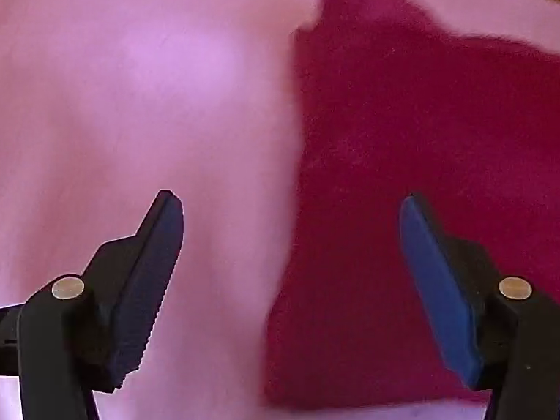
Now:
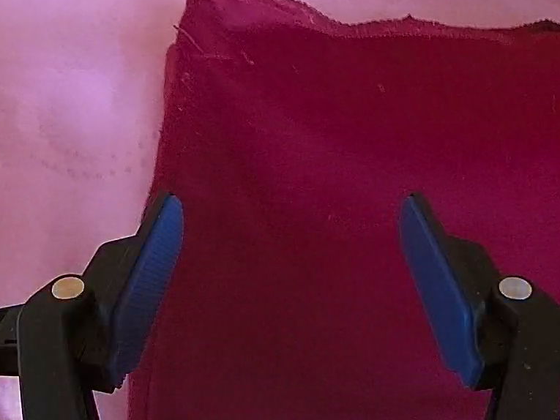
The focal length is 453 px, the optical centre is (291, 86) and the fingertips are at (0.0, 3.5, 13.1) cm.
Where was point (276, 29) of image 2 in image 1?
[395, 29]
